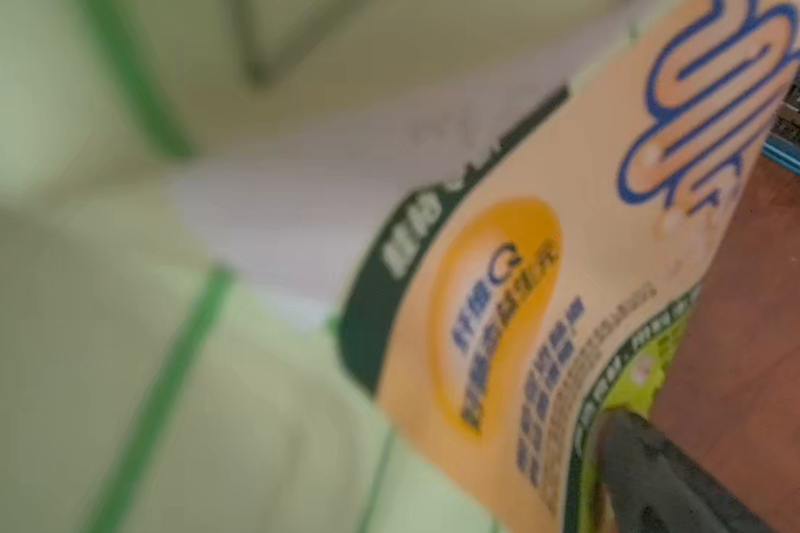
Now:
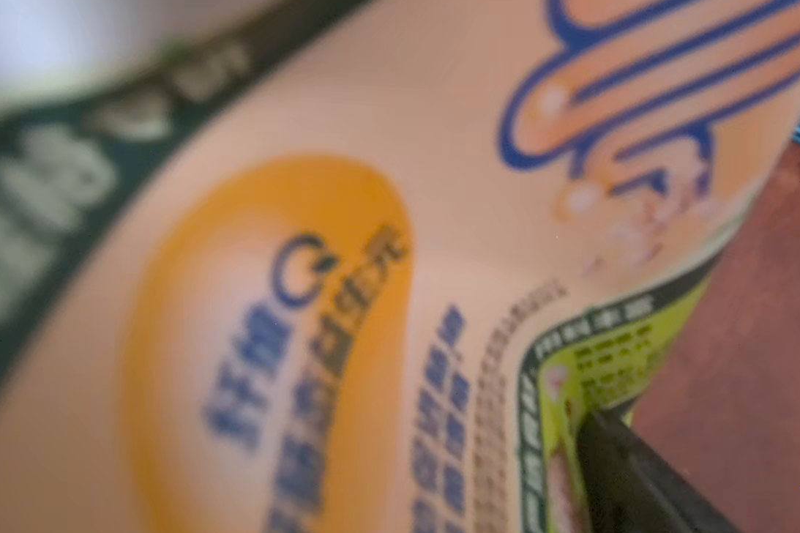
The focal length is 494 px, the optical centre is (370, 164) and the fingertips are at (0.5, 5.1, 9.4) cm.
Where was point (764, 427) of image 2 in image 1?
[691, 357]
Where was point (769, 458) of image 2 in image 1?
[692, 379]
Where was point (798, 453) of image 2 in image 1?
[712, 376]
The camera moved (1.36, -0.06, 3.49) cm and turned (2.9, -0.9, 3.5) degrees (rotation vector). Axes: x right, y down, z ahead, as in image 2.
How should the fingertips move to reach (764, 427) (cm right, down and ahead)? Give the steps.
In image 1: (691, 357)
Lens distortion: small
Corrected for the turn = (691, 357) rotated by (-2.9, 0.9, -3.5) degrees = (721, 368)
Shift in y = 368 - 427 = -59 px
Pixels from centre = 368 - 164 = 204 px
Depth = (focal length * move down - pixels from centre * move ahead) / shift = (494 * (-0.06) - 204 * 3.49) / (-59) = (-29.64 - 711.96) / (-59) = -741.6 / (-59) = 12.6 cm
Right of the camera ≈ 10.1 cm
Down from the camera ≈ 6.3 cm
From the fingertips = (right, down, depth) - fingertips = (10.1, 6.3, 12.6) - (0.5, 5.1, 9.4) = (9.6, 1.2, 3.2) cm
Between the fingers? no
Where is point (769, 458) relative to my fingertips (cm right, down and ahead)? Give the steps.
In image 1: (692, 379)
Lens distortion: small
Corrected for the turn = (692, 379) rotated by (-2.9, 0.9, -3.5) degrees = (725, 391)
Shift in y = 391 - 458 = -67 px
Pixels from centre = 391 - 164 = 227 px
Depth = (focal length * move down - pixels from centre * move ahead) / shift = (494 * (-0.06) - 227 * 3.49) / (-67) = (-29.64 - 792.23) / (-67) = -821.87 / (-67) = 12.3 cm
Right of the camera ≈ 10.0 cm
Down from the camera ≈ 6.9 cm
From the fingertips = (right, down, depth) - fingertips = (10.0, 6.9, 12.3) - (0.5, 5.1, 9.4) = (9.5, 1.8, 2.9) cm
Between the fingers? no
